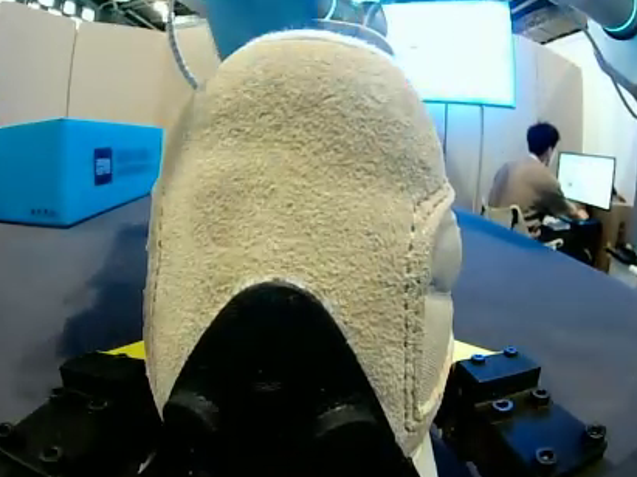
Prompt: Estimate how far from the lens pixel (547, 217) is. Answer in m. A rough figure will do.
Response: roughly 1.63 metres

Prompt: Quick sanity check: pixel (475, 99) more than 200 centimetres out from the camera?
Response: no

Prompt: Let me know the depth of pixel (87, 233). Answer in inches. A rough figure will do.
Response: roughly 13 inches

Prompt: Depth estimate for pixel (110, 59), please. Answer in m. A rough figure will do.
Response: roughly 1.89 metres

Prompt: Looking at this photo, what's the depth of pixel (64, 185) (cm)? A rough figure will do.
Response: roughly 32 centimetres

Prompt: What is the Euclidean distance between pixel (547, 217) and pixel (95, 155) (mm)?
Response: roughly 2123 millimetres

